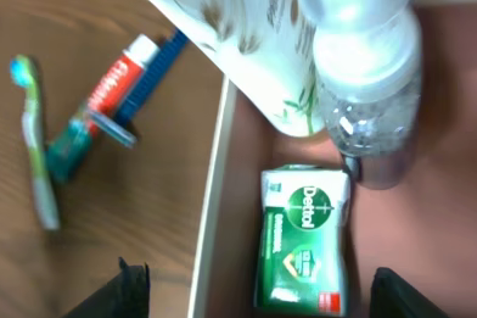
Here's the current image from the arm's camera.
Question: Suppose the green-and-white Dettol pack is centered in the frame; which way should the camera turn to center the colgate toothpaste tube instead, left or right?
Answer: left

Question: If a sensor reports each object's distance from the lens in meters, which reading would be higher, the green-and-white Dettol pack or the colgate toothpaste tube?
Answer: the colgate toothpaste tube

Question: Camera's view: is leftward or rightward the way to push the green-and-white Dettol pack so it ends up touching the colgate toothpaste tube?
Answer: leftward

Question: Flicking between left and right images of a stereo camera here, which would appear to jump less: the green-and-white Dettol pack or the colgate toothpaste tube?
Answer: the colgate toothpaste tube

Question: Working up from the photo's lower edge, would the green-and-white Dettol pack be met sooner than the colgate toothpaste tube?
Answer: yes

